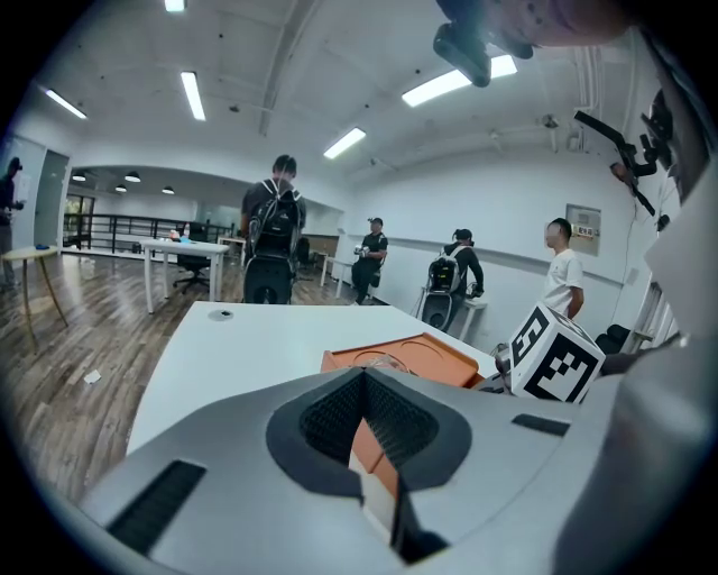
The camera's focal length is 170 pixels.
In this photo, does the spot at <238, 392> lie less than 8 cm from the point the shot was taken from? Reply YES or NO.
NO.
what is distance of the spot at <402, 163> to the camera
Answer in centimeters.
Approximately 306.2 cm.
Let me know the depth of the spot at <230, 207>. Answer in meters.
Approximately 3.666 m.
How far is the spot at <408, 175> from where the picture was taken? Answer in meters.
Approximately 3.058 m.
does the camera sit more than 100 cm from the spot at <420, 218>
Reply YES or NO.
YES.
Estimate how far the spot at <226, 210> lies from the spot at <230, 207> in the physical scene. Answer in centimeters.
Approximately 16.0 cm.
